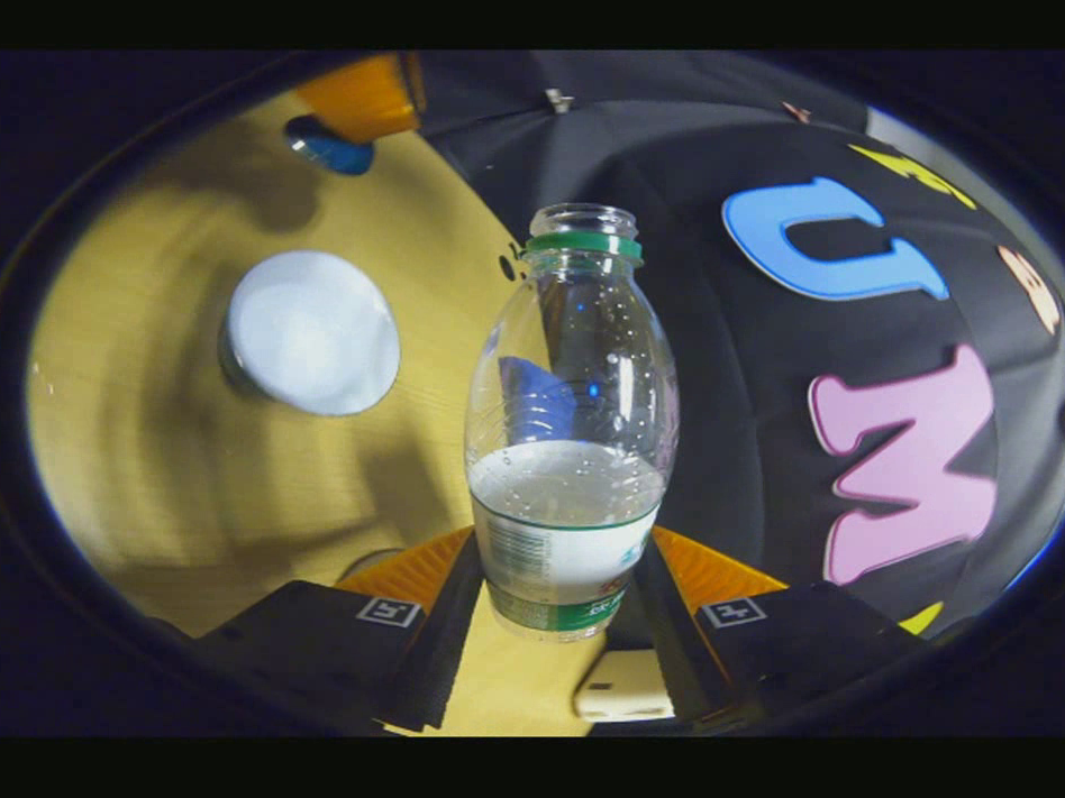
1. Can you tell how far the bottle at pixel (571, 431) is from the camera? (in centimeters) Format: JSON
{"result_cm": 9}
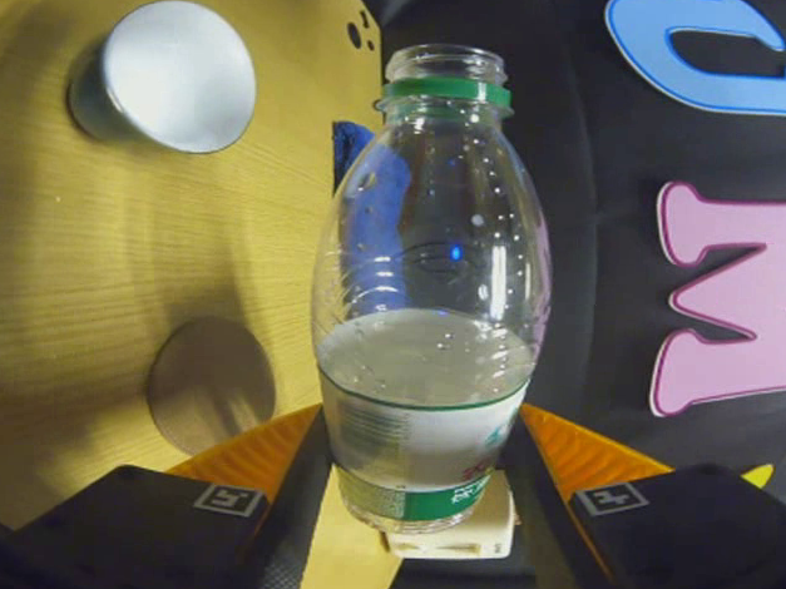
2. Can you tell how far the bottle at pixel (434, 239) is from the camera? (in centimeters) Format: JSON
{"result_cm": 9}
